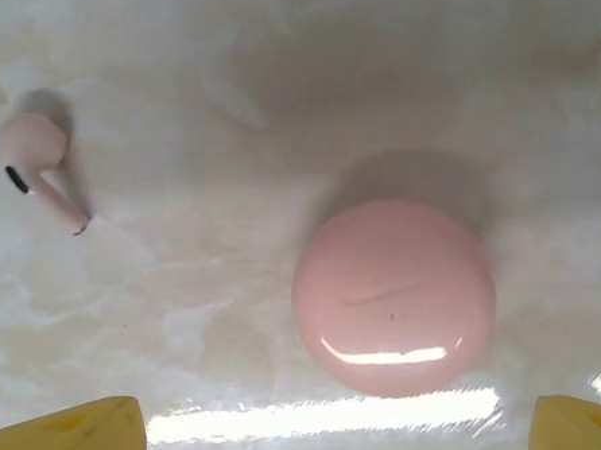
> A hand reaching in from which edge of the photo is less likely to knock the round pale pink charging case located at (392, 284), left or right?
Left
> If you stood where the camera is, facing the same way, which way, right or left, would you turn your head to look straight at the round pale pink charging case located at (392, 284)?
Right
